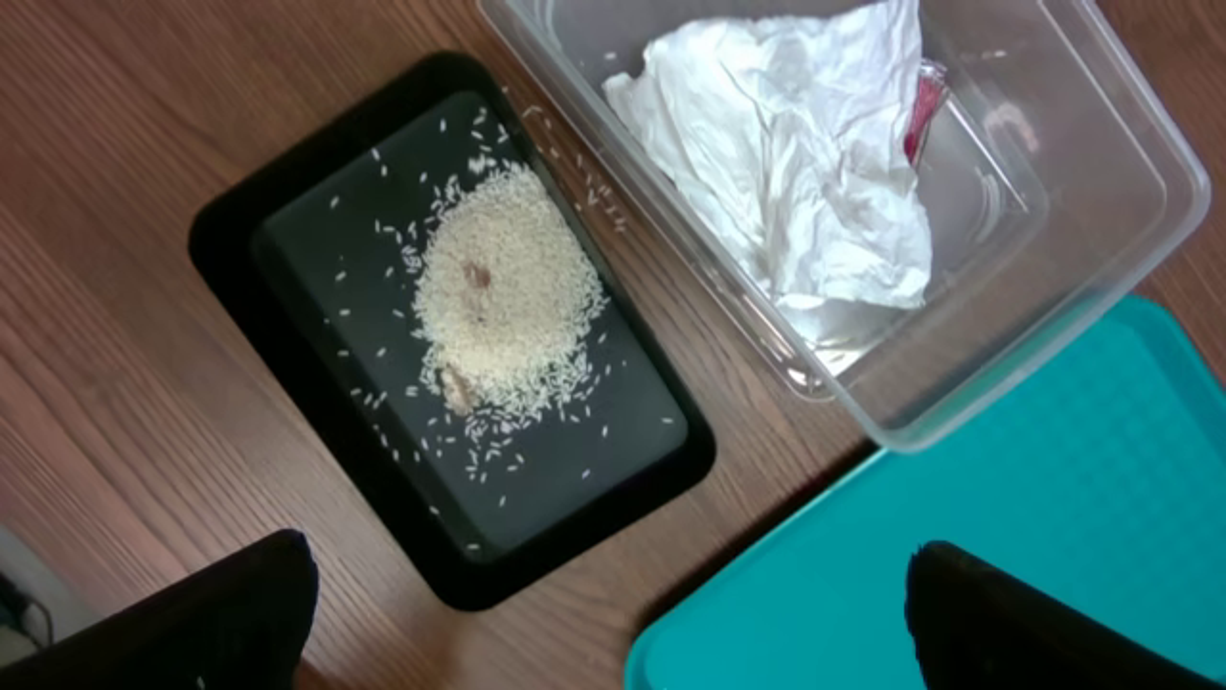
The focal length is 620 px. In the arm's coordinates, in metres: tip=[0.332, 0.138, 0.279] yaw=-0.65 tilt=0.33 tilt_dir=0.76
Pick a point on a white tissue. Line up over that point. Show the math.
White tissue: pixel (763, 108)
Where the gripper would land: (588, 340)
Gap right in the image ≈ 0.091 m
Gap up in the image ≈ 0.127 m
Image right, in the arm's axes = (cos(yaw), sin(yaw)) = (cos(-0.65), sin(-0.65)) = (0.796, -0.605)
Image up, in the arm's axes = (-sin(yaw), cos(yaw)) = (0.605, 0.796)
Move = gap right * image right + gap up * image up = 0.091 * (0.796, -0.605) + 0.127 * (0.605, 0.796) = (0.149, 0.046) m
Target = tip + move = (0.332, 0.138) + (0.149, 0.046) = (0.481, 0.184) m
Distance to move = sqrt(0.149^2 + 0.046^2) = 0.156 m
Already lined up (within 0.02 m)? 0.156 >= 0.02, so no
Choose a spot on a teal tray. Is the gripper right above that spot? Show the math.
Teal tray: pixel (1069, 487)
Where the gripper would land: (588, 340)
Gap right in the image ≈ 0.314 m
Gap up in the image ≈ -0.096 m
Image right, in the arm's axes = (cos(yaw), sin(yaw)) = (cos(-0.65), sin(-0.65)) = (0.796, -0.605)
Image up, in the arm's axes = (-sin(yaw), cos(yaw)) = (0.605, 0.796)
Move = gap right * image right + gap up * image up = 0.314 * (0.796, -0.605) + (-0.096) * (0.605, 0.796) = (0.192, -0.266) m
Target = tip + move = (0.332, 0.138) + (0.192, -0.266) = (0.524, -0.128) m
Distance to move = sqrt(0.192^2 + (-0.266)^2) = 0.328 m
Lined up (within 0.02 m)? 0.328 >= 0.02, so no
